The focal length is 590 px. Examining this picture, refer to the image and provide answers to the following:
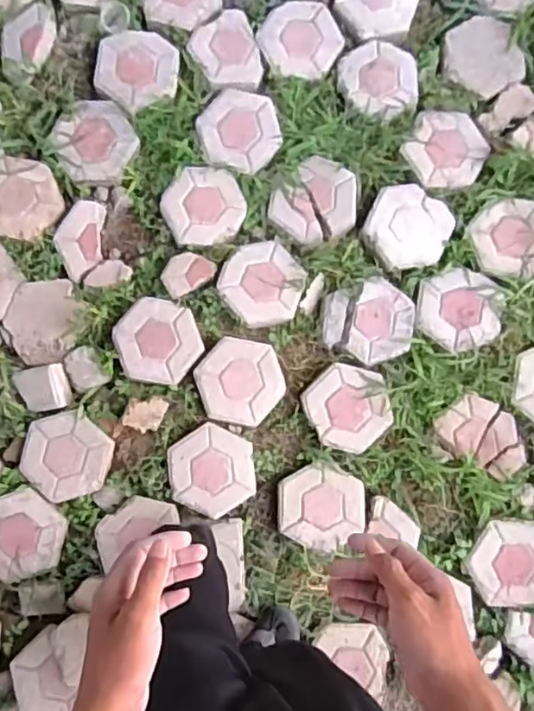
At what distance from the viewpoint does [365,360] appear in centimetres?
145.3

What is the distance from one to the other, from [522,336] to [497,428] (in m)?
0.224

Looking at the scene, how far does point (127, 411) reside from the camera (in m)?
1.383

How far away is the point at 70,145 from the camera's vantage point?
59.16 inches

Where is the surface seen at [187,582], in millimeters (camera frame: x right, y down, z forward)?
(-68, 195, 483)

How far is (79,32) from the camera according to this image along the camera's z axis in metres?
1.578

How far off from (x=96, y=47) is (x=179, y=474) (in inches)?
43.35

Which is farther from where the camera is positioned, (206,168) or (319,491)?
(206,168)

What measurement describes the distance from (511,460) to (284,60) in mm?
1129

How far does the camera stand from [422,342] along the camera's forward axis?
1472mm

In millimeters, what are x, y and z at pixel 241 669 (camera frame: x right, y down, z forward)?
(-27, 346, 616)

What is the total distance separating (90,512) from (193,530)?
0.277 meters

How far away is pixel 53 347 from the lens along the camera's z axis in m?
1.421

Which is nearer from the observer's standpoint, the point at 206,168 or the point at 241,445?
the point at 241,445

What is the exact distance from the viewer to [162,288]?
1.462 meters

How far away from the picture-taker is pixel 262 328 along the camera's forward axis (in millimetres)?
1455

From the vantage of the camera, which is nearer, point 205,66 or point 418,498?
point 418,498

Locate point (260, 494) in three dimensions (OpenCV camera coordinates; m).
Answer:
(-0.017, 0.341, 1.410)

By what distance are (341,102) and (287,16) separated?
25.5 centimetres

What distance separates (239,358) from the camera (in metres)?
1.415

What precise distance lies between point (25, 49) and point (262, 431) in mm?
1111
